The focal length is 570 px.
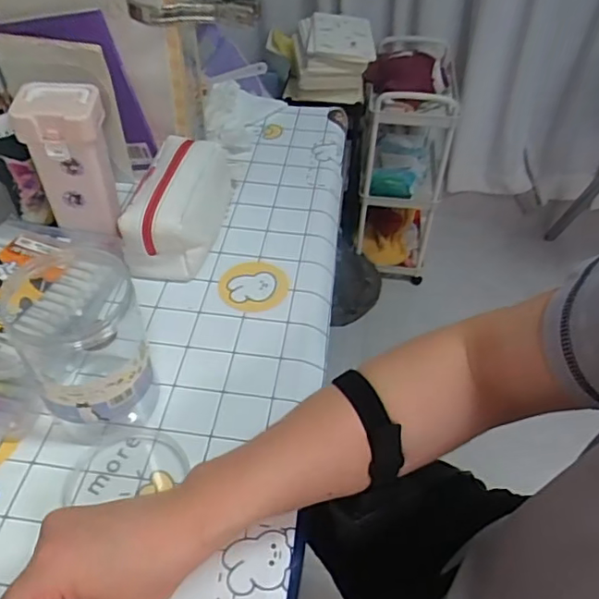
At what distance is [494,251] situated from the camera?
2005mm

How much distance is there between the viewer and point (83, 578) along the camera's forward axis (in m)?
0.343

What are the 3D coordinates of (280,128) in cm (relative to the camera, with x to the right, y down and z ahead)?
(-3.1, -27.6, 92.6)

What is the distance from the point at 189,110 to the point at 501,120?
4.780 feet

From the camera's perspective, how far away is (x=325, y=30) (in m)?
1.449

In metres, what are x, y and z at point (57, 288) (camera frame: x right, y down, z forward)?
(-0.246, -0.011, 0.583)

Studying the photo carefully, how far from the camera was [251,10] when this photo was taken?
0.668 metres

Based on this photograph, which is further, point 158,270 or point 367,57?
point 367,57

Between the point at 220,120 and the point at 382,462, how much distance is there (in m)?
0.663

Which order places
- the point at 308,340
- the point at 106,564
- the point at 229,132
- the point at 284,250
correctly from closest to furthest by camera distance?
1. the point at 106,564
2. the point at 308,340
3. the point at 284,250
4. the point at 229,132

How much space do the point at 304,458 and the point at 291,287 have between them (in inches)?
11.88

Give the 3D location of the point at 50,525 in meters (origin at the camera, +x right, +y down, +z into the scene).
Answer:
(-0.158, 0.143, 0.362)

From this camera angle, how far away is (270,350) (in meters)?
0.601

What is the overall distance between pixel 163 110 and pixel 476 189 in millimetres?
1496

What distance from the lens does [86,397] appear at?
0.463 meters

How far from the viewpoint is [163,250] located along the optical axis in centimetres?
64.2

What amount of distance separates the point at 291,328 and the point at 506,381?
0.265 m

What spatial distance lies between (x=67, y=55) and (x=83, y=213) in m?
0.180

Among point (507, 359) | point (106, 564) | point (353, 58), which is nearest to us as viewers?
point (106, 564)

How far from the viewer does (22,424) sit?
51.4cm

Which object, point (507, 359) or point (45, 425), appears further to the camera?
point (45, 425)

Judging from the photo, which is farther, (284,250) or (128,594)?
(284,250)

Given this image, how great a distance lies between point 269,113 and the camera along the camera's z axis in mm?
955
